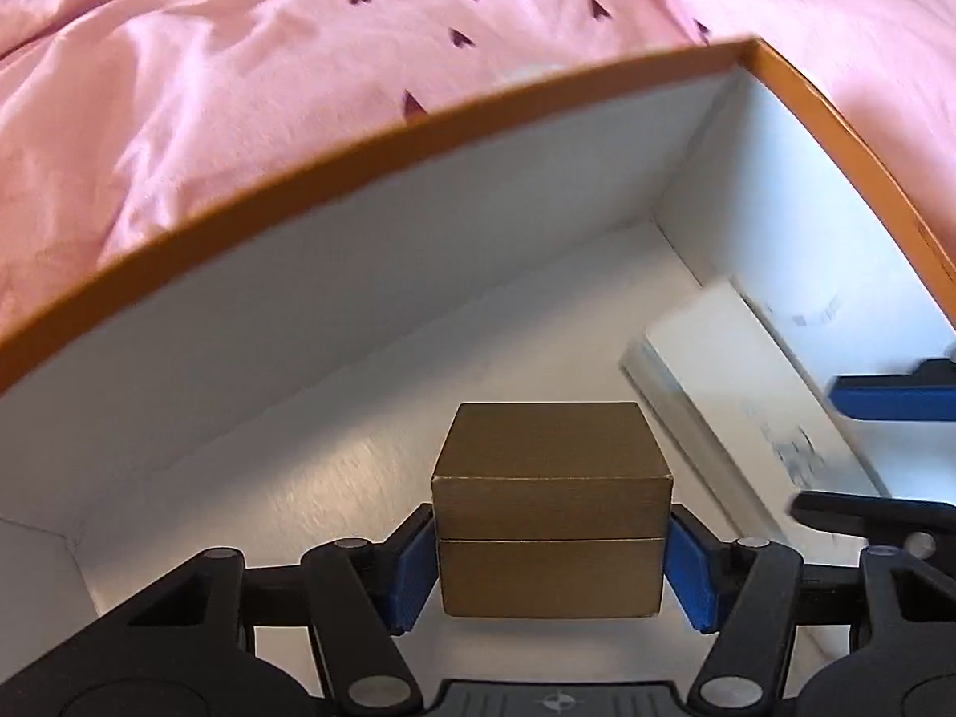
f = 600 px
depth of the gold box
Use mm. About 131 millimeters
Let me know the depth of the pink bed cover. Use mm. About 232 millimeters
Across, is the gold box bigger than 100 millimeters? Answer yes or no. No
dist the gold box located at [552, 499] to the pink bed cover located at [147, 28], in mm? About 332 millimeters
